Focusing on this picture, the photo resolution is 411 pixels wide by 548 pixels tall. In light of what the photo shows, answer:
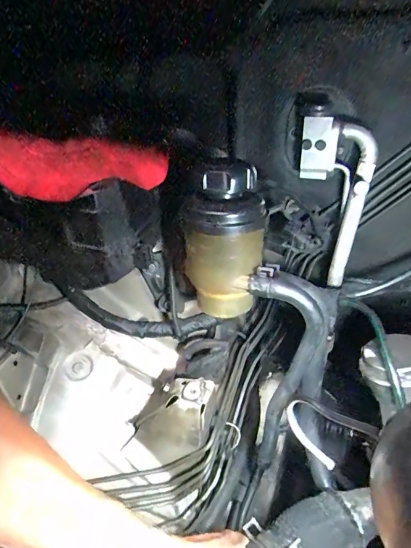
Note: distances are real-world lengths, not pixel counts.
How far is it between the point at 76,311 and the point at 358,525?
0.41 m

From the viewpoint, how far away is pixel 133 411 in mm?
474

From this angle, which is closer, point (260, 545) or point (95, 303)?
point (260, 545)

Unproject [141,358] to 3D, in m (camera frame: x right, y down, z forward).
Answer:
(-0.087, 0.114, 0.516)

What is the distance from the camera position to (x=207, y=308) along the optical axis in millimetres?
410

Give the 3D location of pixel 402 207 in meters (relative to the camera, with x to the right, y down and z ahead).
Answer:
(0.261, -0.088, 0.508)

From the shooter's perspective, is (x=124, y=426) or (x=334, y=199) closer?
(x=124, y=426)

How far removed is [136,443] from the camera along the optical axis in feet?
1.53

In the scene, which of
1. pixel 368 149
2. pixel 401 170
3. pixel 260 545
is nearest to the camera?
pixel 260 545

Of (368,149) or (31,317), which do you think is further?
(31,317)

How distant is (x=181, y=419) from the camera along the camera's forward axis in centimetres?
42.5

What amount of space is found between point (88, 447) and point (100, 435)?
19 millimetres

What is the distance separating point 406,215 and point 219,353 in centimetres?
30.9

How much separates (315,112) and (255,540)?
0.46 meters

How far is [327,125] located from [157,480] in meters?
0.47

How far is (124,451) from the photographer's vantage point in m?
0.46

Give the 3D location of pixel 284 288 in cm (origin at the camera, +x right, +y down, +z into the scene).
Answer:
(7.5, 1.4, 36.3)

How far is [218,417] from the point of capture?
0.46 meters

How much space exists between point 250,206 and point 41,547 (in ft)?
1.08

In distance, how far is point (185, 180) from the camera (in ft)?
1.16

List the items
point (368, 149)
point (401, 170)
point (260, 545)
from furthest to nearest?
1. point (401, 170)
2. point (368, 149)
3. point (260, 545)

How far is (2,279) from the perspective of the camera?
51.0 cm

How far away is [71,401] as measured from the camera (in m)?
0.47
